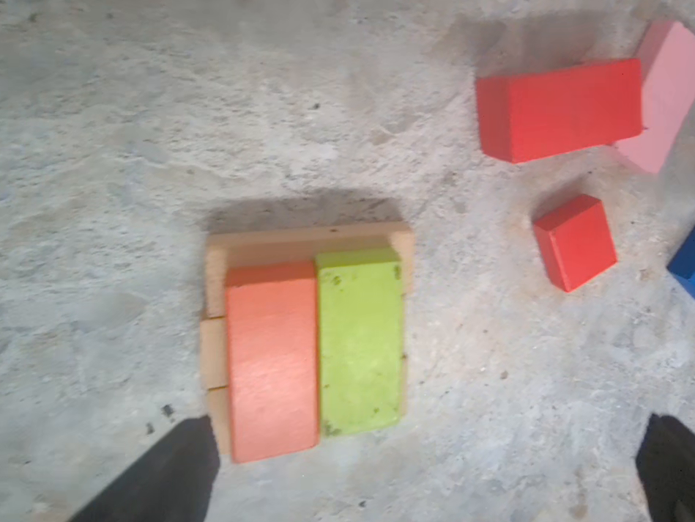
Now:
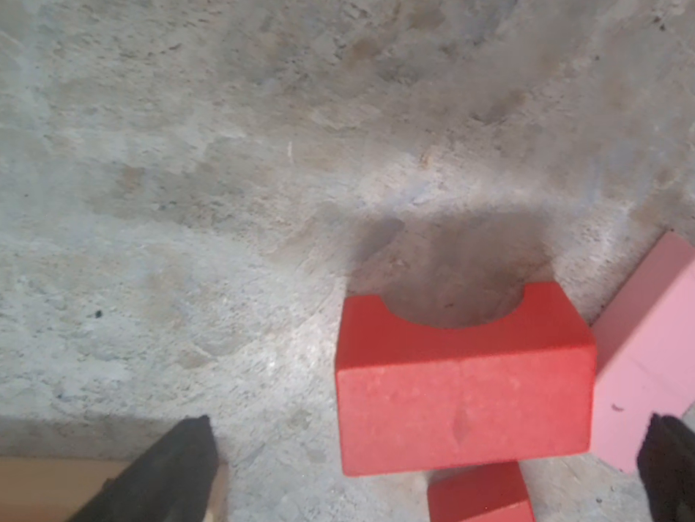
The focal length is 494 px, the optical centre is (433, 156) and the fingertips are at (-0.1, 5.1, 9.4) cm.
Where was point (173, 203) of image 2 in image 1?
[367, 18]
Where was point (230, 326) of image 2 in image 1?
[403, 109]
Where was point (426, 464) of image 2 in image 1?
[556, 150]
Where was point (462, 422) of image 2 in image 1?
[575, 117]
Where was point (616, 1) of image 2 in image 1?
out of view
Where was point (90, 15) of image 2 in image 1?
out of view
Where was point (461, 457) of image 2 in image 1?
[575, 144]
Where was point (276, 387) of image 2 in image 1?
[433, 154]
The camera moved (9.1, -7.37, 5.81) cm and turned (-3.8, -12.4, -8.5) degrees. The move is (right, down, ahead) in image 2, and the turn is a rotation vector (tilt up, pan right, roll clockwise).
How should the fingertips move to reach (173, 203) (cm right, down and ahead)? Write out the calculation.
Same point in image 1: (367, 18)
Lens distortion: small
With the camera's turn undone = (367, 18) rotated by (3.8, 12.4, 8.5) degrees = (498, -18)
Shift in x = 498 − 173 = 325 px
Pixels from centre = 498 − 433 = 65 px
Depth = (focal length × move right − pixels from centre × move ahead) ÷ shift = (494 × 9.1 − 65 × 5.81) ÷ 325 = (4495.4 − 377.65) ÷ 325 = 4117.75 ÷ 325 = 12.7 cm
Right of the camera = (x − centre x) × depth ÷ focal length = (173 − 433) × 12.7 ÷ 494 = -6.7 cm
Down from the camera = (y − centre y) × depth ÷ focal length = (203 − 156) × 12.7 ÷ 494 = 1.2 cm
Offset = (right, down, depth) − fingertips = (-6.7, 1.2, 12.7) − (-0.1, 5.1, 9.4) = (-6.6, -3.9, 3.3) cm
Between the fingers? no
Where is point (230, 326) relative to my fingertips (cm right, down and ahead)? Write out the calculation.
Same point in image 1: (403, 109)
Lens distortion: small
With the camera's turn undone = (403, 109) rotated by (3.8, 12.4, 8.5) degrees = (520, 79)
Shift in x = 520 − 230 = 290 px
Pixels from centre = 520 − 433 = 87 px
Depth = (focal length × move right − pixels from centre × move ahead) ÷ shift = (494 × 9.1 − 87 × 5.81) ÷ 290 = (4495.4 − 505.47) ÷ 290 = 3989.93 ÷ 290 = 13.8 cm
Right of the camera ≈ -5.7 cm
Down from the camera ≈ 4.4 cm
Offset = (right, down, depth) − fingertips = (-5.7, 4.4, 13.8) − (-0.1, 5.1, 9.4) = (-5.6, -0.7, 4.4) cm
Between the fingers? no
